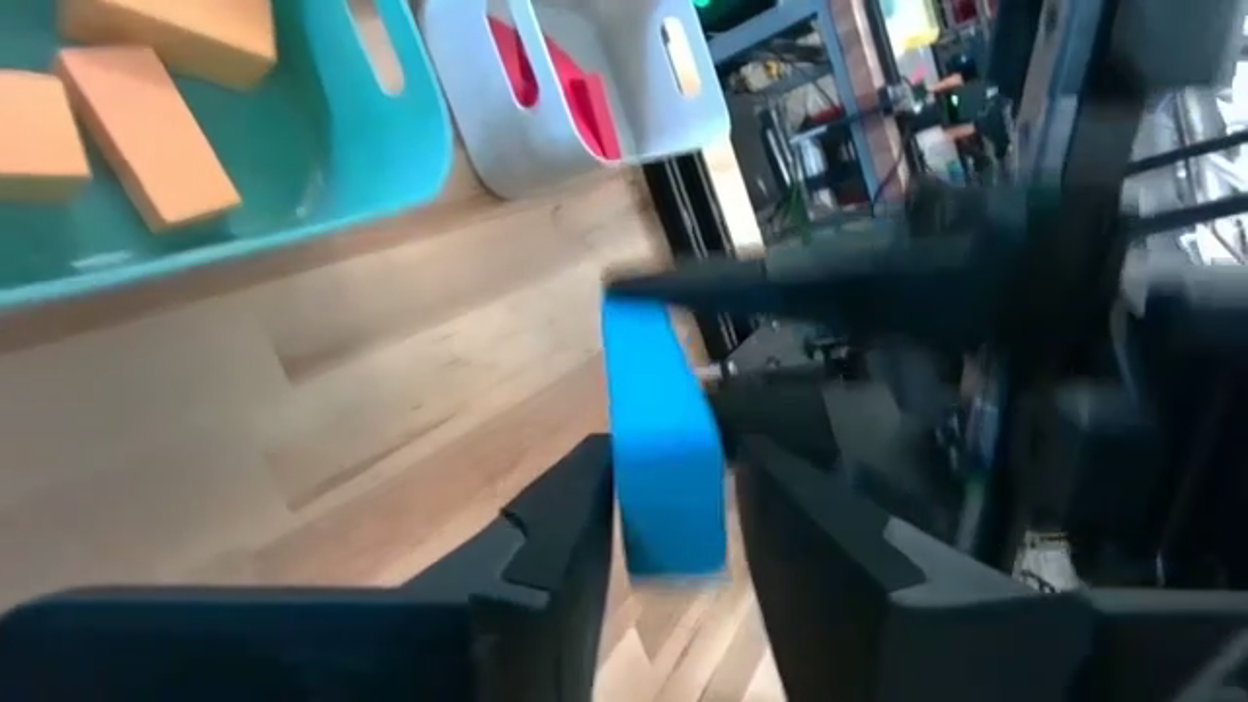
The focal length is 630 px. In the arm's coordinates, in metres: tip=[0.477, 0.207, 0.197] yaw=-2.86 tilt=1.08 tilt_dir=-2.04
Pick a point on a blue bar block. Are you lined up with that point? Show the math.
Blue bar block: pixel (654, 429)
Spot straight below the gripper: (217, 532)
Error right in the picture ≈ -0.019 m (measured in the arm's xy plane; from this camera angle, the point appears right of the landing spot)
Error up in the picture ≈ 0.001 m
Picture right, in the arm's axes = (cos(yaw), sin(yaw)) = (cos(-2.86), sin(-2.86)) = (-0.961, -0.278)
Picture up, in the arm's axes = (-sin(yaw), cos(yaw)) = (0.278, -0.961)
Move = error right · picture right + error up · picture up = -0.019 · (-0.961, -0.278) + 0.001 · (0.278, -0.961) = (0.019, 0.004) m
New position = tip + move = (0.477, 0.207) + (0.019, 0.004) = (0.496, 0.211) m
Distance to move = √(0.019² + 0.004²) = 0.019 m
Lined up (within 0.02 m)? 0.019 < 0.02, so yes
